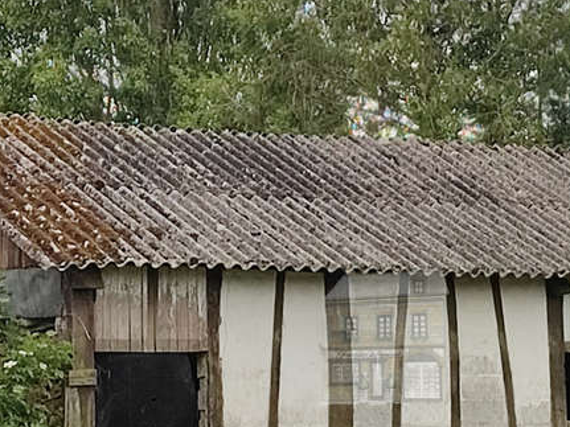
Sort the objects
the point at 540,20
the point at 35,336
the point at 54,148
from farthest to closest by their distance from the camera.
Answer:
the point at 540,20 → the point at 54,148 → the point at 35,336

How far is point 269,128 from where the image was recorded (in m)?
26.7

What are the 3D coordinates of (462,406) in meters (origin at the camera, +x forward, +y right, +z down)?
(14.70, 1.68, 1.83)

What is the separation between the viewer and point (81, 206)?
1447 cm

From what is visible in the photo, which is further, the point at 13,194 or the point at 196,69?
the point at 196,69

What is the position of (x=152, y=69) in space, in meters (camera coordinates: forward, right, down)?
(27.32, -2.26, -2.46)

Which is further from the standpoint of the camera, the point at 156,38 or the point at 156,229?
the point at 156,38

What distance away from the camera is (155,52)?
89.6ft

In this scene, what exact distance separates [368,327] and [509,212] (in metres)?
2.86

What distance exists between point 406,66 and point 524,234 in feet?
40.1

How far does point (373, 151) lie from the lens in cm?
1816

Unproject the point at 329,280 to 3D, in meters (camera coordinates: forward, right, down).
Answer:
(14.43, 0.41, 0.62)

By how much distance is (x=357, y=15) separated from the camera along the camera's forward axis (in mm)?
27926

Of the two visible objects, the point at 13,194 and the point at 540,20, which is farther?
the point at 540,20

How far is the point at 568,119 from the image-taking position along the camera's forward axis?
1111 inches

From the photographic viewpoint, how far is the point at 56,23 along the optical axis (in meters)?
27.5

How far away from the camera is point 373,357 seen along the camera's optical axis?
47.4ft

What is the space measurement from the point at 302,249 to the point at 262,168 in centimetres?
267

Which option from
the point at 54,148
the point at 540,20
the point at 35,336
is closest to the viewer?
the point at 35,336

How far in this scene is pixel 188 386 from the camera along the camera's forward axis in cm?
1782

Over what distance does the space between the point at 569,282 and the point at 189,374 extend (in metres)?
4.73

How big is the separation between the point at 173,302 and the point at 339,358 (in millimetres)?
1673

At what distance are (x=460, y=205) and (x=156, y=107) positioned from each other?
11804 mm
